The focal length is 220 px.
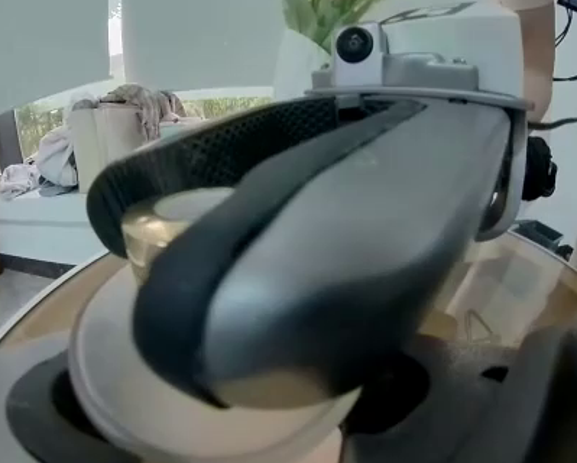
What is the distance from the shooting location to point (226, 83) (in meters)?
0.608

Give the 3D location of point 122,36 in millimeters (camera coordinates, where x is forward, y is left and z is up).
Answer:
(430, 522, 677)

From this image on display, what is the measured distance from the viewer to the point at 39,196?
41.8 cm

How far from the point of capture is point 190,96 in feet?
1.947

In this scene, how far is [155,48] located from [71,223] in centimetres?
67.9

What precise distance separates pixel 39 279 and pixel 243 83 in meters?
1.178

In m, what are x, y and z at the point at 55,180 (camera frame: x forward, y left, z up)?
(0.395, 0.670, 0.144)

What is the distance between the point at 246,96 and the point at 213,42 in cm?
22.0

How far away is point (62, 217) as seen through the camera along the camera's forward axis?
18.61 inches

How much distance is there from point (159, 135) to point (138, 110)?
101 millimetres

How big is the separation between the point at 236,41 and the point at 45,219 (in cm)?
92.0

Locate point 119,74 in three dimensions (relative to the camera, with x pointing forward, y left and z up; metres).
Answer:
(0.489, 0.553, 0.552)

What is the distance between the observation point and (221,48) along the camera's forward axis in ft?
1.813

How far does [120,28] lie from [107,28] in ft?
0.160

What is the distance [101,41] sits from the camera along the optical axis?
0.402 meters

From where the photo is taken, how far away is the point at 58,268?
570 mm

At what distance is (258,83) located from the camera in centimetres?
63.1

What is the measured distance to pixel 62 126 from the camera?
1.323ft
